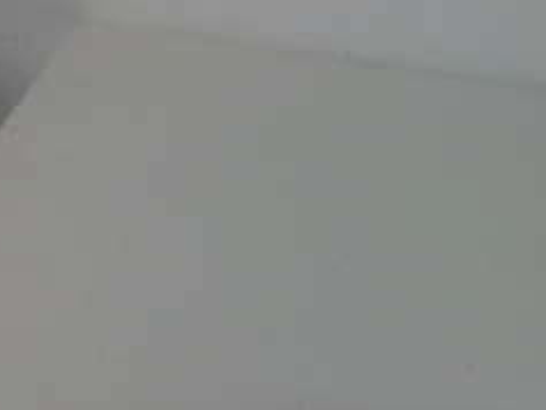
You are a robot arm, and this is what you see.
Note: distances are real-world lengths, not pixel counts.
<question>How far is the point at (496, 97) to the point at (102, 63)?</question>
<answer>Roughly 236mm in a straight line.</answer>
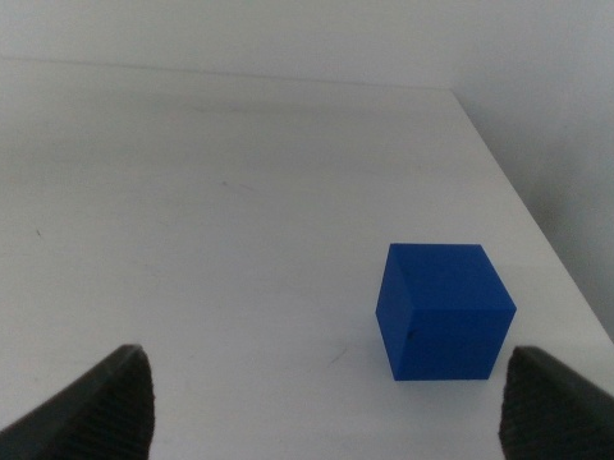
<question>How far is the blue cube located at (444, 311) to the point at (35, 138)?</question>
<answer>Roughly 360mm in a straight line.</answer>
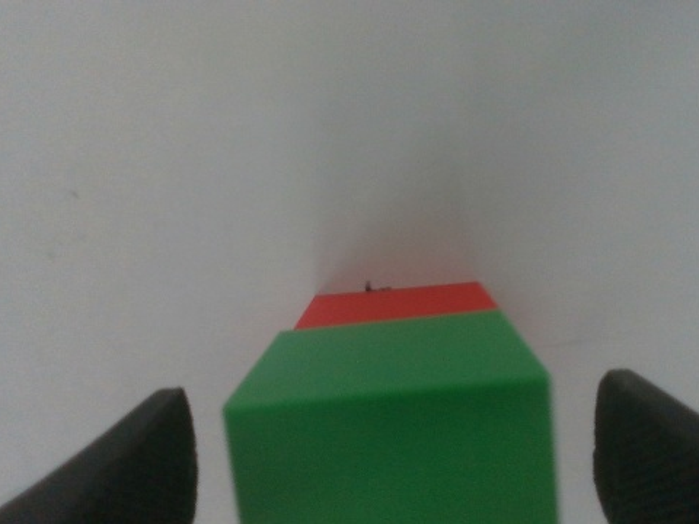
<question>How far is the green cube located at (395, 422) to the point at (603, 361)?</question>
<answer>Roughly 110mm in a straight line.</answer>
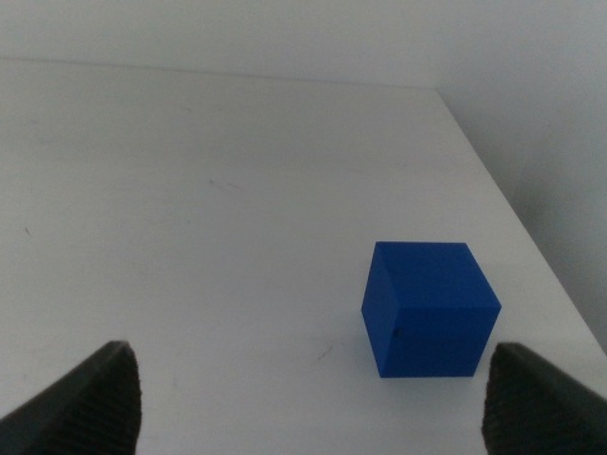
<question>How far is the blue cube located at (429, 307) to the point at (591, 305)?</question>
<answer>Roughly 344mm in a straight line.</answer>
